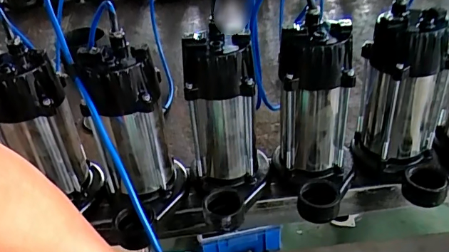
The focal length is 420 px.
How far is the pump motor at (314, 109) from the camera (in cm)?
57.0
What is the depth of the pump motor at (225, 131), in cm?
56.5
